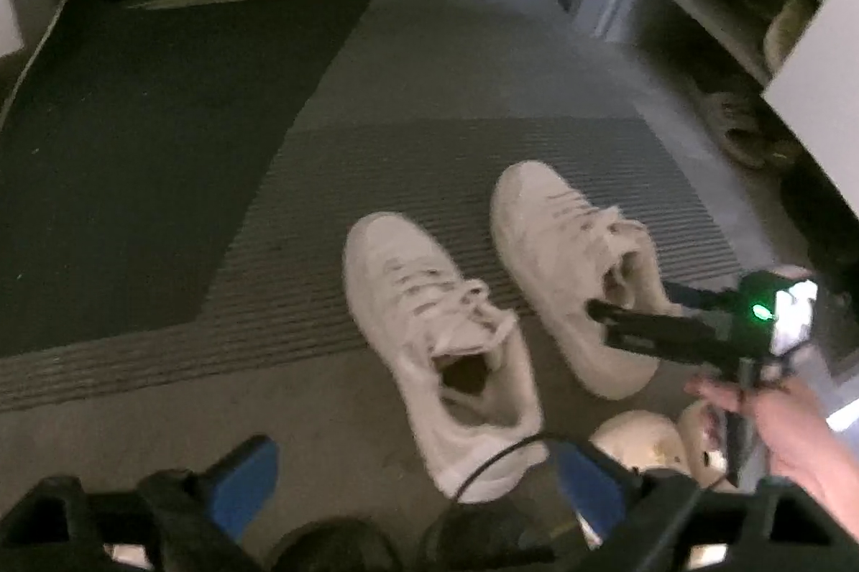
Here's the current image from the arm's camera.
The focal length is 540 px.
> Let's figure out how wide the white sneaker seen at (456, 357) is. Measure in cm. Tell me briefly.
Approximately 10.1 cm.
